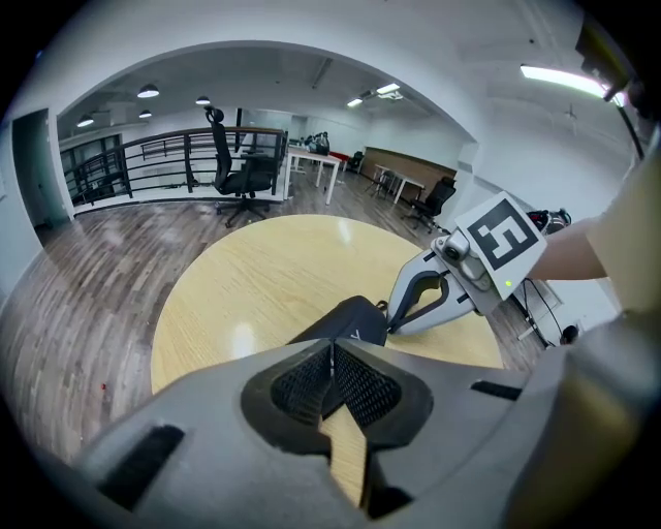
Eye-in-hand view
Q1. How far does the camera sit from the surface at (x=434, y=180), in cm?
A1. 327.9

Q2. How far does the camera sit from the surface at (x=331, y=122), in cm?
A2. 477.7

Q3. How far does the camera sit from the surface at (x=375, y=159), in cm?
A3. 523.6

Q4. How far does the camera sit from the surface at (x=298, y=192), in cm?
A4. 274.7

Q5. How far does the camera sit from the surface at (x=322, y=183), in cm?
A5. 368.4

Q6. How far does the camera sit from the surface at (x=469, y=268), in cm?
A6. 13.7

